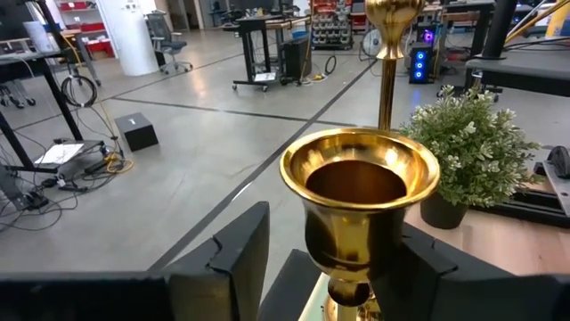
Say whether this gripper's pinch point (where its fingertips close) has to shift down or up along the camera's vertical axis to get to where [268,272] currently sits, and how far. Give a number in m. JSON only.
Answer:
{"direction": "down", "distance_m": 0.530}

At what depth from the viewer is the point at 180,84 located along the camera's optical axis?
492.4 centimetres

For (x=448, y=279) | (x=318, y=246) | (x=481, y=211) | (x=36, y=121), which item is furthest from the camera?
(x=36, y=121)

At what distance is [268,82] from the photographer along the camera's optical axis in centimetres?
431.1

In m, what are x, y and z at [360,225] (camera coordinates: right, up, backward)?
(0.017, -0.014, -0.068)

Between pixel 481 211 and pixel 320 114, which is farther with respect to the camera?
pixel 320 114

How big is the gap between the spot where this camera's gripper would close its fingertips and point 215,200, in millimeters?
2007

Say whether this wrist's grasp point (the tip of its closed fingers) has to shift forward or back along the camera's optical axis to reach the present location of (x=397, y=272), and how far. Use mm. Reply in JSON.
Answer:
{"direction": "back", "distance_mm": 35}

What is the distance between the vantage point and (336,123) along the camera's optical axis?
300.5cm

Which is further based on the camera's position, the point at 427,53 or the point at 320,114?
the point at 427,53

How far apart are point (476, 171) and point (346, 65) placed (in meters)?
5.076

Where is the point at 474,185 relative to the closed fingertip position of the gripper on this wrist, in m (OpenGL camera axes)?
(0.234, -0.010, -0.264)

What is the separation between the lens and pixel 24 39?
6.890ft

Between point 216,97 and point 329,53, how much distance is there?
2711 millimetres

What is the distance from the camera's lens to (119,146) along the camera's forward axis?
2.824m

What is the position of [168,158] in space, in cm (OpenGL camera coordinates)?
(-109.1, 4.7, -264.6)

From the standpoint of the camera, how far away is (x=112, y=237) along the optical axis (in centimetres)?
178.4

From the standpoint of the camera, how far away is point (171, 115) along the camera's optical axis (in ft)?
11.927

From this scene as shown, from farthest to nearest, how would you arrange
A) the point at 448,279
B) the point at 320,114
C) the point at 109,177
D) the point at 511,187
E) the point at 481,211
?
1. the point at 320,114
2. the point at 109,177
3. the point at 481,211
4. the point at 511,187
5. the point at 448,279

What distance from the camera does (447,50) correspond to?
4219mm

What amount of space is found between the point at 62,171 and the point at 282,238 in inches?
80.34

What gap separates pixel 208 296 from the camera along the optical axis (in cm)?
4.8

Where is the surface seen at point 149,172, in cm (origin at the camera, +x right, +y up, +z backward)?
(-118.5, -7.8, -246.3)

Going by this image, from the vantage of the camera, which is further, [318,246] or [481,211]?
[481,211]

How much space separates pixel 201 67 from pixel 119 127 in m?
3.188

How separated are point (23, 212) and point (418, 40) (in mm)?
4738

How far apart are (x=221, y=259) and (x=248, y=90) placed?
14.469 ft
